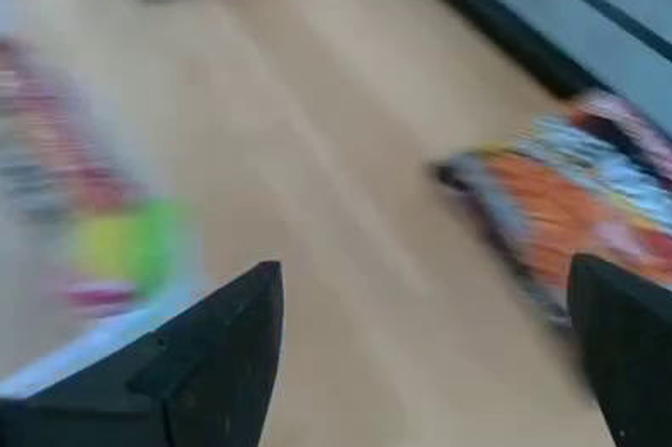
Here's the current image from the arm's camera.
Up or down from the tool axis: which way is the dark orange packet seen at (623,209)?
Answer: down
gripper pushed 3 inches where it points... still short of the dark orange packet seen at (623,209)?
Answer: yes
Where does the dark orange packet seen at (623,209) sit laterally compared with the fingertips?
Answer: 4.5 inches to the right
